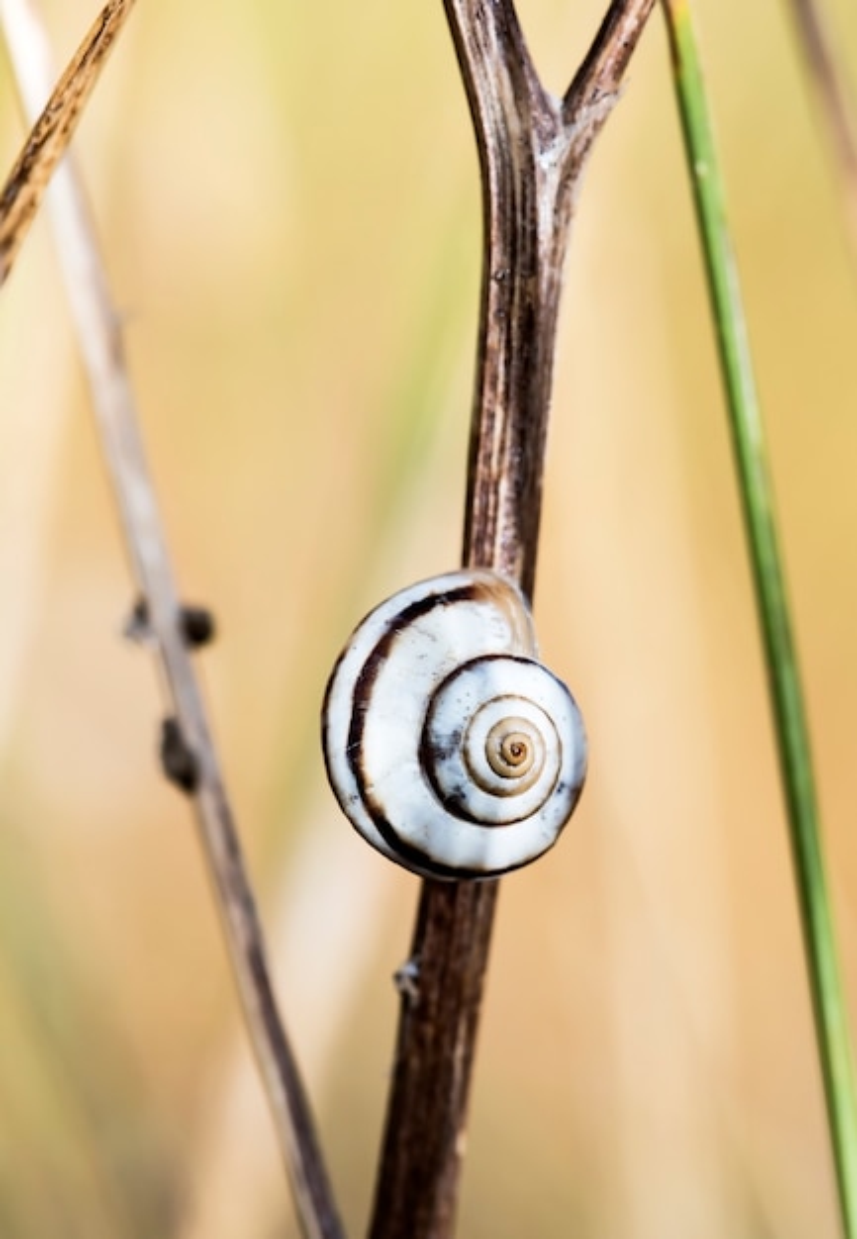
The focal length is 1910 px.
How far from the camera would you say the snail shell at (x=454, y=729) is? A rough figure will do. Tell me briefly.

Roughly 0.10 m from the viewpoint.

